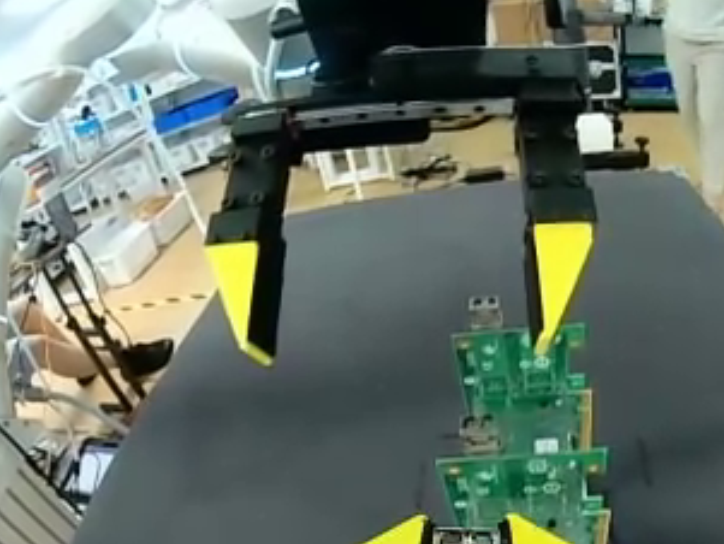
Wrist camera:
Q1. distance from camera to the spot at pixel (x=513, y=501)?
A1. Somewhere near 17.2 centimeters.

Q2. Less than 400 centimeters from the camera: is that where the spot at pixel (x=102, y=253) is?
A2. Yes.

Q3. Does the spot at pixel (x=273, y=302) appear deeper in the image than the spot at pixel (x=193, y=128)?
A3. No.

Q4. What depth does the camera see the spot at pixel (x=306, y=393) at?
A4. That's 47.3 centimeters.

Q5. I want to know how far the spot at pixel (x=614, y=208) is from the camera.
A5. That's 60.2 centimeters.

Q6. Does the spot at pixel (x=715, y=304) fall at a range of less than 20 centimeters from the camera?
A6. No.

Q7. Let me check the distance from the spot at pixel (x=513, y=501) to the spot at pixel (x=715, y=304).
A7. Best guess: 35.9 centimeters.

Q8. How far does the spot at pixel (x=306, y=393) sit from the spot at pixel (x=193, y=128)?
A8. It's about 457.8 centimeters.

